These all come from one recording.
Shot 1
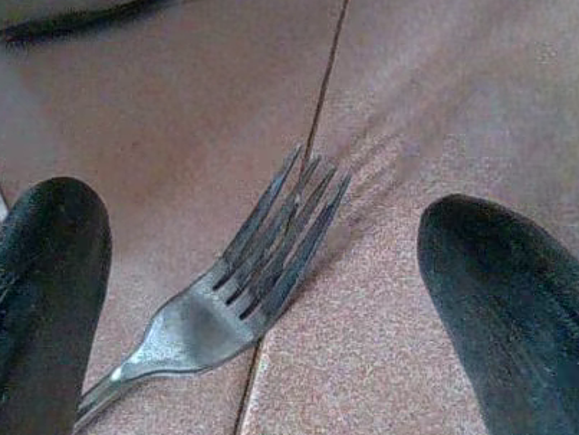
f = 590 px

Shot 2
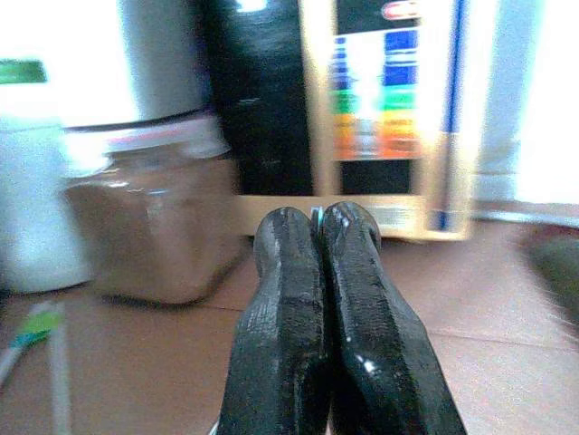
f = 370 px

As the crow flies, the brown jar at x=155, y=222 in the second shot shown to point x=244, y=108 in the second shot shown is 13 centimeters.
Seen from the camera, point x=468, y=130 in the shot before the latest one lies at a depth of 15 centimeters.
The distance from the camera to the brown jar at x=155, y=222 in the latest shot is 26 centimeters.
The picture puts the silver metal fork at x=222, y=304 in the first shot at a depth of 14 centimeters.
